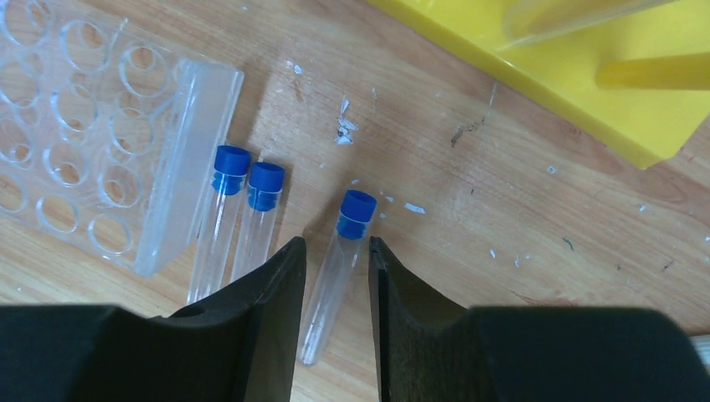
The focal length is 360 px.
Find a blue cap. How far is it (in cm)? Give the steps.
Position in the image: (233, 159)
Endpoints: (215, 157), (249, 164)
Size in the image = sqrt((249 - 215)^2 + (164 - 157)^2) = 35 px
Actual size ≈ 1.2 cm
Depth = focal length * actual size / size in the image = 360 * 1.2 / 35 = 12.3 cm
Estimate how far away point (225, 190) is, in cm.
13.9
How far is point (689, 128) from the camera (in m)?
0.12
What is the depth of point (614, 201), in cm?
13.9
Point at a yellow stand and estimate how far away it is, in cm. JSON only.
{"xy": [644, 121], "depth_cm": 11.6}
